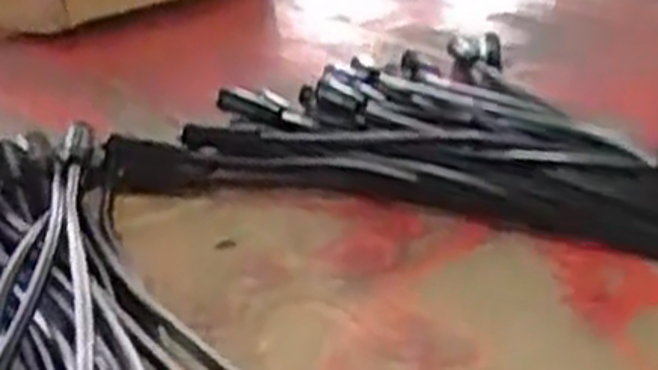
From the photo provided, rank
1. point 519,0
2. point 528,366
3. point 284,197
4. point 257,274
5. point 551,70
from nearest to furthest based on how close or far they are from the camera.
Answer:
point 528,366 → point 257,274 → point 284,197 → point 551,70 → point 519,0

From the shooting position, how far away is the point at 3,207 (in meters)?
0.89

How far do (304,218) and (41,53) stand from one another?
995mm

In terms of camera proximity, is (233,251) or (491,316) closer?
(491,316)

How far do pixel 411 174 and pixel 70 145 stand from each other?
29.5cm

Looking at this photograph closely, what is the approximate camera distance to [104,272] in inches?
29.83

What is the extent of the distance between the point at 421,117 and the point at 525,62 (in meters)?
0.22

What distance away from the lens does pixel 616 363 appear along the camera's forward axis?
1.931 feet

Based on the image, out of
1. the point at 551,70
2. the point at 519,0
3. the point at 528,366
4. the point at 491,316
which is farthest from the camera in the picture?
the point at 519,0

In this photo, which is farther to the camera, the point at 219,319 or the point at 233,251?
the point at 233,251

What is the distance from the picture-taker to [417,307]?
694 millimetres

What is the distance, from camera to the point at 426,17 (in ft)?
4.75

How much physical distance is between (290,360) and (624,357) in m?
0.18

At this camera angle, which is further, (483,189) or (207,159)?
(207,159)

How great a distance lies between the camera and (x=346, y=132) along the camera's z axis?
93.9cm

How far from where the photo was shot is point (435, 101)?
38.74 inches

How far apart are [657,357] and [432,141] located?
328 millimetres

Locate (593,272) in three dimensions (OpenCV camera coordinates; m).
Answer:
(0.162, 0.054, 0.690)

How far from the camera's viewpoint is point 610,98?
3.316ft

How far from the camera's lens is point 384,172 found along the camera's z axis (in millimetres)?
856

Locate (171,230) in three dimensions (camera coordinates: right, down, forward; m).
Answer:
(-0.119, 0.034, 0.891)

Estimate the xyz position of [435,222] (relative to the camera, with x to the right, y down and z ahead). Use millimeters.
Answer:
(73, 26, 785)

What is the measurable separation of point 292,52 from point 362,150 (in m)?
0.58
